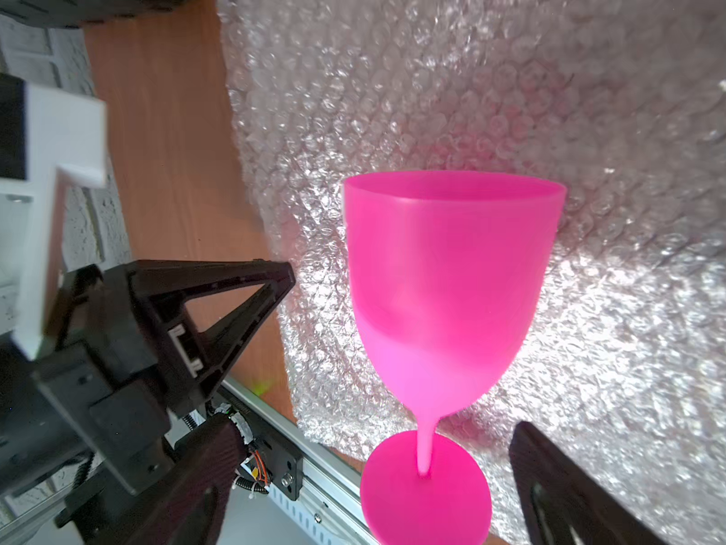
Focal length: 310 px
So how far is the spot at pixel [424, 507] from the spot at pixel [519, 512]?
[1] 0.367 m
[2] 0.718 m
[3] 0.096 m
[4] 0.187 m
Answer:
3
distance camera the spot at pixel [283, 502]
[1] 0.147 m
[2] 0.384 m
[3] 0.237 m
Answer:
2
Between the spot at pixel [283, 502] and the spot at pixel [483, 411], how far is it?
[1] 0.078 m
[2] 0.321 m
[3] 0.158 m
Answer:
2
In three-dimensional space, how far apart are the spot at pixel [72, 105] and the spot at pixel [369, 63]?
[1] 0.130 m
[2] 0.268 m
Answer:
1
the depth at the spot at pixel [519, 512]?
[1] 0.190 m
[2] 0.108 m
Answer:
1
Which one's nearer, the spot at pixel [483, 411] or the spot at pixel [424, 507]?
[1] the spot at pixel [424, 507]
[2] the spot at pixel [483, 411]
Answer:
1
